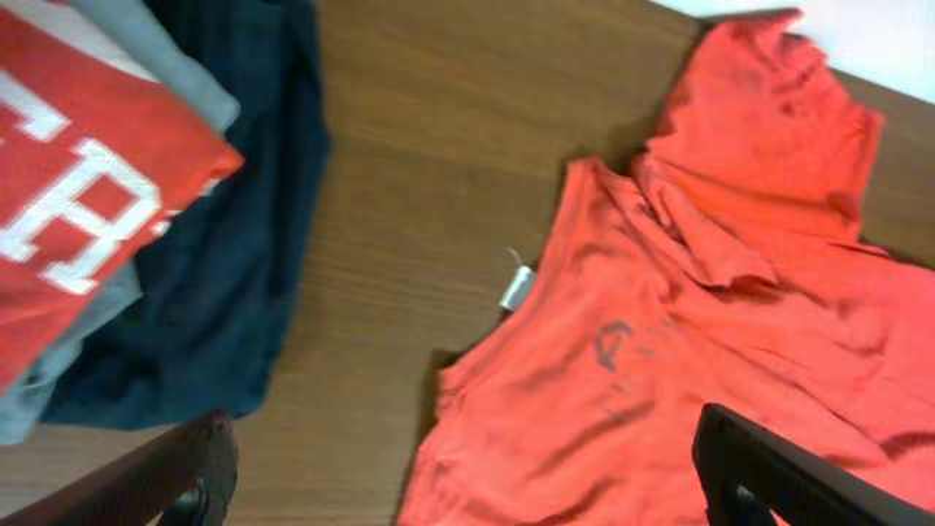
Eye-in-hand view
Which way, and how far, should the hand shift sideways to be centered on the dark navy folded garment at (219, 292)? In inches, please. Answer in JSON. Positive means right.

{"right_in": -5.2}

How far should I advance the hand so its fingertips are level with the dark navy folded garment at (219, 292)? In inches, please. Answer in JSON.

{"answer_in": 5.7}

